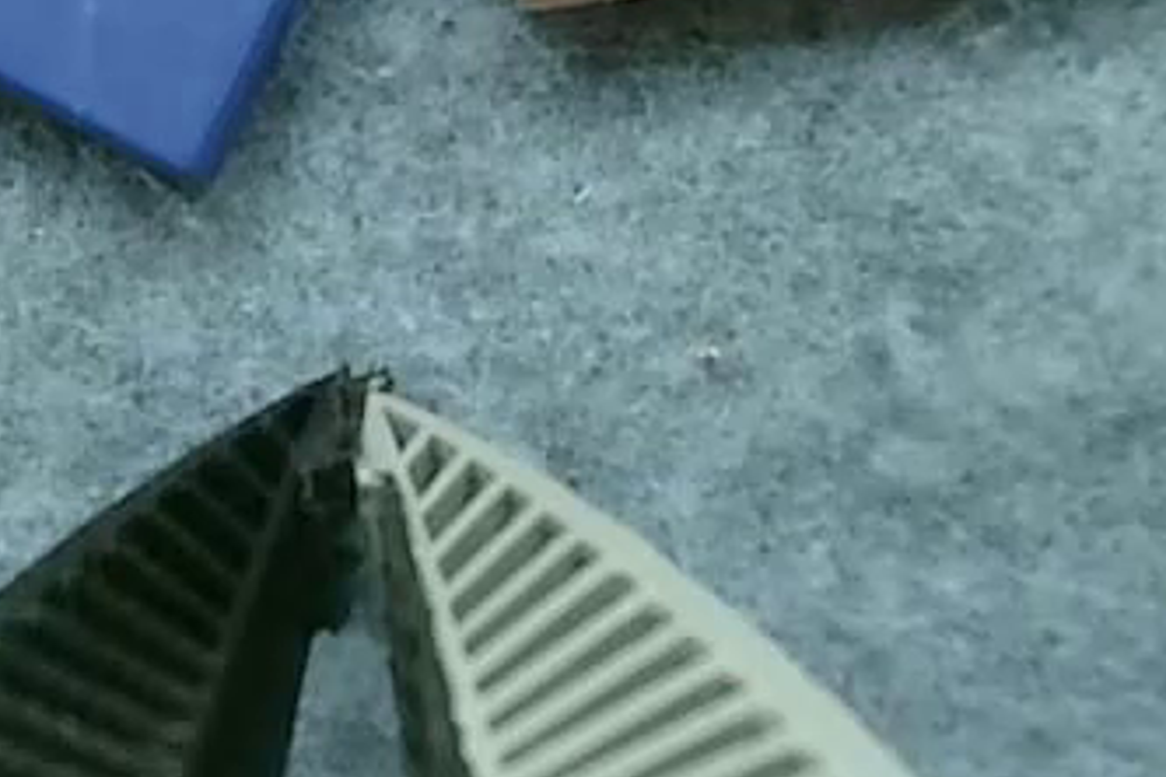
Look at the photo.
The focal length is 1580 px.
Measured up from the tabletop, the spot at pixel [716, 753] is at 0.045 m.
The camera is 0.134 m above the tabletop.
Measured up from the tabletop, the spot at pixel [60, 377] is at 0.000 m.
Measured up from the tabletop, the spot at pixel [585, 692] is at 0.041 m.
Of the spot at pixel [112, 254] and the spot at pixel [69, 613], the spot at pixel [69, 613] is higher.
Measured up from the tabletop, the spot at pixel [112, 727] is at 0.043 m.
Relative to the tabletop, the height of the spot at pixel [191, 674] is 0.038 m.
